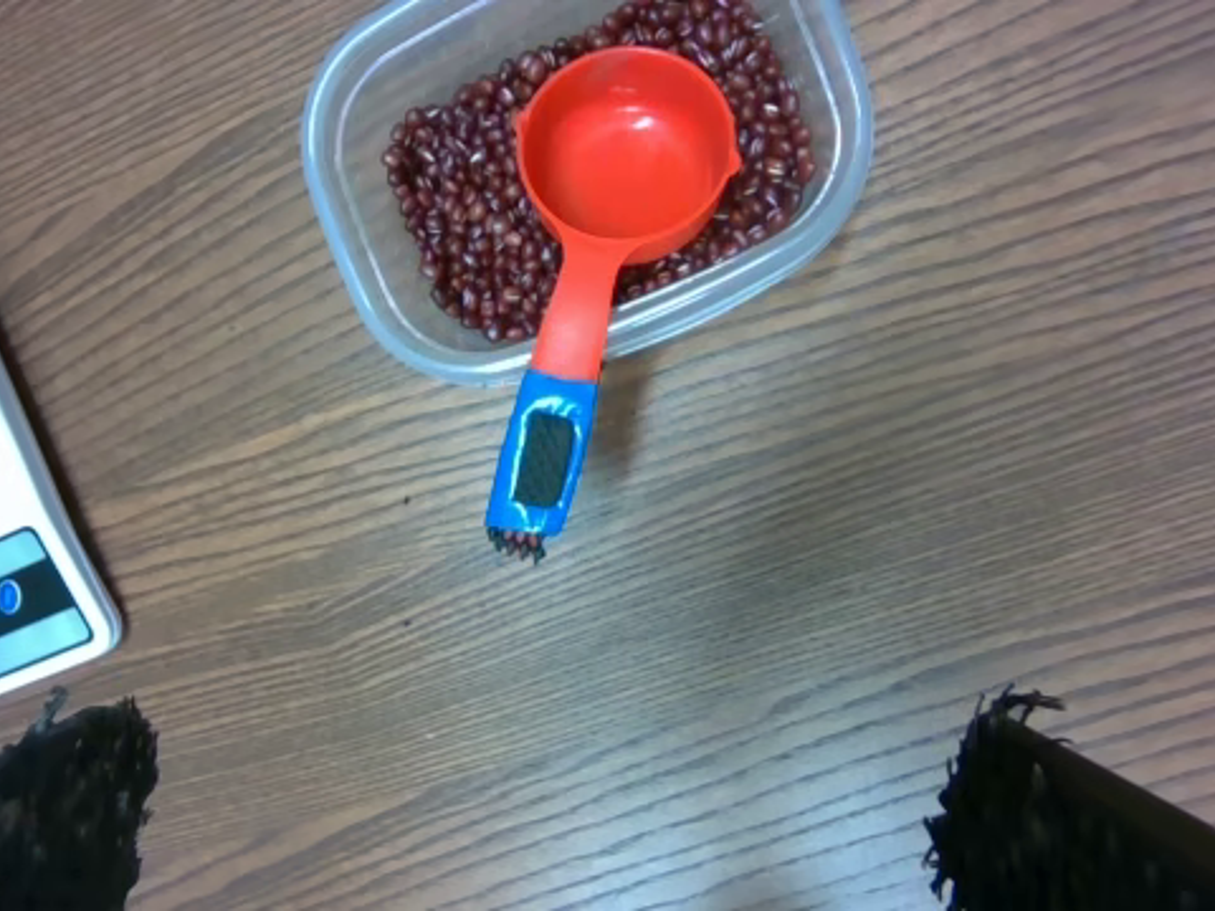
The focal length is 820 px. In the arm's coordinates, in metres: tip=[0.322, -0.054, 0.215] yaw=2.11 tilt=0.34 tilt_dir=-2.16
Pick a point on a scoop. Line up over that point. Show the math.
Scoop: pixel (626, 125)
Where the gripper would land: (650, 475)
Gap right in the image ≈ -0.008 m
Gap up in the image ≈ 0.120 m
Image right, in the arm's axes = (cos(yaw), sin(yaw)) = (cos(2.11), sin(2.11)) = (-0.513, 0.858)
Image up, in the arm's axes = (-sin(yaw), cos(yaw)) = (-0.858, -0.513)
Move = gap right × image right + gap up × image up = -0.008 × (-0.513, 0.858) + 0.120 × (-0.858, -0.513) = (-0.099, -0.068) m
Target = tip + move = (0.322, -0.054) + (-0.099, -0.068) = (0.223, -0.122) m
Length of the move = √((-0.099)² + (-0.068)²) = 0.120 m
Lined up to begin with (within 0.02 m)? 0.120 ≥ 0.02, so no
